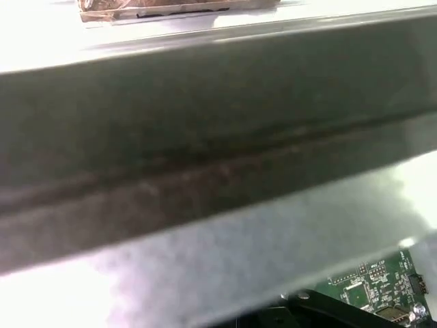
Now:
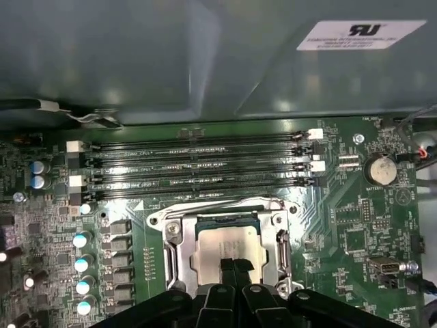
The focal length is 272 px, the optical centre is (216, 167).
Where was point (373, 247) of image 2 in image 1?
[376, 299]
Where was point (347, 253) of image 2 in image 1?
hidden
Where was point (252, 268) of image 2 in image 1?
out of view
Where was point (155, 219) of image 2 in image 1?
out of view
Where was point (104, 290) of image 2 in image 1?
out of view
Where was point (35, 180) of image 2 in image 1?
out of view
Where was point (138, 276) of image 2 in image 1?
out of view
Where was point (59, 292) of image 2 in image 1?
out of view
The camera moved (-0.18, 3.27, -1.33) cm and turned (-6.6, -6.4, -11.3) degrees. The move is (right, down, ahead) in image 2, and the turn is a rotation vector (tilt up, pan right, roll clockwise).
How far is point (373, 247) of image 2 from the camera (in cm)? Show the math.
In image 1: (376, 299)
Lens distortion: small
Corrected for the turn = (376, 299) rotated by (6.6, 6.4, 11.3) degrees = (382, 301)
Shift in y = 301 − 247 = 54 px
Pixels from centre = 301 − 167 = 134 px
Depth = (focal length × move down − pixels from centre × move ahead) ÷ shift = (272 × 3.27 − 134 × (-1.33)) ÷ 54 = (889.44 − (-178.22)) ÷ 54 = 1067.66 ÷ 54 = 19.8 cm
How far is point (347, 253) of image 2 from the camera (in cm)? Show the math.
In image 1: hidden, so can't triangulate
Depth by eye ≈ 19.1 cm
